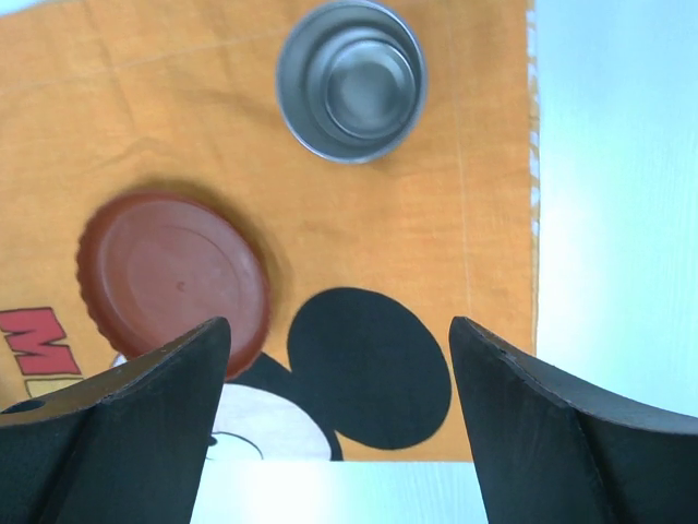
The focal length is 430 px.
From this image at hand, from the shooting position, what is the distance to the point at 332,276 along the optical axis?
0.339 meters

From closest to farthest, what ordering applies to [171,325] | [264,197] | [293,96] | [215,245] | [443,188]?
[293,96] < [443,188] < [264,197] < [215,245] < [171,325]

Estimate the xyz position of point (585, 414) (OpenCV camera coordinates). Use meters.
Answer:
(0.039, 0.024, 0.069)

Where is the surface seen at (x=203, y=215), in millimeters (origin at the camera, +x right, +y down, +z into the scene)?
(-114, -39, 335)

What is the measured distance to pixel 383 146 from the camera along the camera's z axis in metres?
0.233

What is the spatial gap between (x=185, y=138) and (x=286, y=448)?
0.963 feet

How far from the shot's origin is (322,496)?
16.81 inches

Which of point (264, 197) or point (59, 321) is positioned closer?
point (264, 197)

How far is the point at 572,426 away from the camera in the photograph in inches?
2.76

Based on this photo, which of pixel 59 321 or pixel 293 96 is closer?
pixel 293 96

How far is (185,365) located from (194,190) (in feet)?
0.823

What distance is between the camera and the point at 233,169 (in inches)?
12.65

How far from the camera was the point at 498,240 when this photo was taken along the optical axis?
308 mm

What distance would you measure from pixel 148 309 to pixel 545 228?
0.334m

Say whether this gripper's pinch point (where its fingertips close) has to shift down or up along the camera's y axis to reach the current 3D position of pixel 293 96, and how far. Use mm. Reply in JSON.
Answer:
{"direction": "up", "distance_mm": 115}

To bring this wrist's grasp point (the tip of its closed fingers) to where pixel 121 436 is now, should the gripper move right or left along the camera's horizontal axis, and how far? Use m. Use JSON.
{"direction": "left", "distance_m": 0.038}

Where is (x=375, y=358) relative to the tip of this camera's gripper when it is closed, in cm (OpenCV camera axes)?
(2.6, 5.8, 21.0)

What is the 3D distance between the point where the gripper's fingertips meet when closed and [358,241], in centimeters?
18.1

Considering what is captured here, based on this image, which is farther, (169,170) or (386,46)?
(169,170)

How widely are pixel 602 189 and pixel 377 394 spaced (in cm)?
23.5

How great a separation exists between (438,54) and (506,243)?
137 mm

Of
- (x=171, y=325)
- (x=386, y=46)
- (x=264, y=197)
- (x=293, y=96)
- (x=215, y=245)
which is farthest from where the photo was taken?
(x=171, y=325)

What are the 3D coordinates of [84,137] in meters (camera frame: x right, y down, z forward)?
(-0.209, -0.102, 0.334)

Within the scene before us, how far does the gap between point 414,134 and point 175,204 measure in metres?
0.191

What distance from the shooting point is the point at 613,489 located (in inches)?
2.37

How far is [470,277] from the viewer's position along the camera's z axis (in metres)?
0.321

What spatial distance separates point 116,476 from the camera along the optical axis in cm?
7.6
